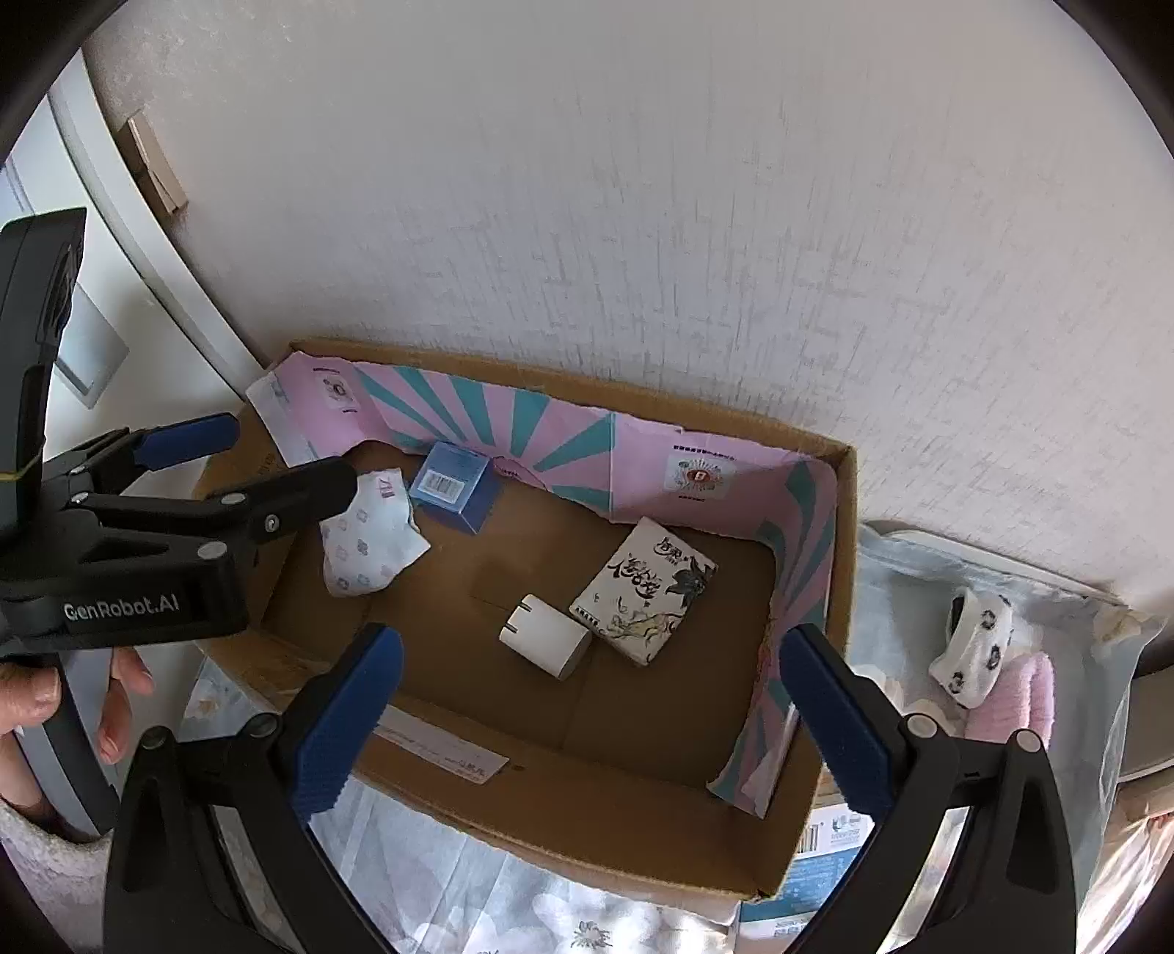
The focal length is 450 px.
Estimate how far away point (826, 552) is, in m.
0.15
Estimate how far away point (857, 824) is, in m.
0.16
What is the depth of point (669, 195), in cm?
11.6
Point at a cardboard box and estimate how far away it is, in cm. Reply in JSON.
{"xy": [613, 753], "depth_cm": 19.9}
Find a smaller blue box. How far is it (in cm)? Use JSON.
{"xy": [458, 481], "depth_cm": 24.6}
